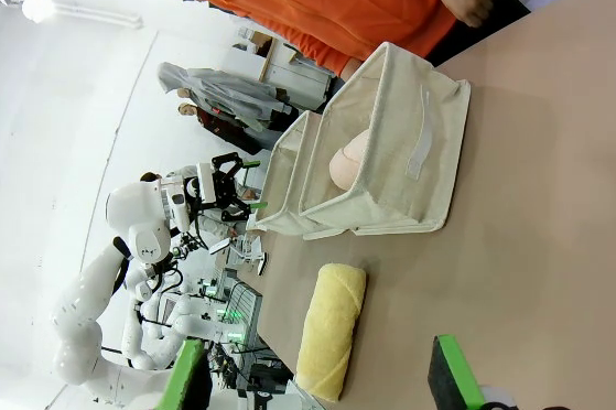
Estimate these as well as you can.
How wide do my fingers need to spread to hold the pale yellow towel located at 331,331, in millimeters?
80 mm
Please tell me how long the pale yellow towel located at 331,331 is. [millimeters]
211 mm
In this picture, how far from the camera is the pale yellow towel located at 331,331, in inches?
23.8 in
